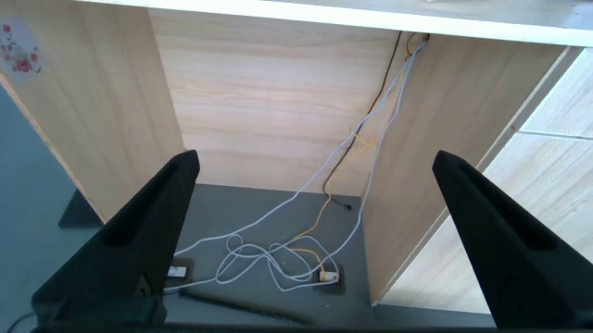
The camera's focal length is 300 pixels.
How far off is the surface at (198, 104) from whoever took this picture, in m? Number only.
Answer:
1.053
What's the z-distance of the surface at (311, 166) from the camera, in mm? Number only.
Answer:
1252
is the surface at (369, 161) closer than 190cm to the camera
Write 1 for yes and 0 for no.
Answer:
1
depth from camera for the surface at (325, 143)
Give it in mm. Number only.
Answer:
1154
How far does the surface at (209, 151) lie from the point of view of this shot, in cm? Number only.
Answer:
122.3
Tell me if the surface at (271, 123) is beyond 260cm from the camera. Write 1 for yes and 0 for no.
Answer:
0
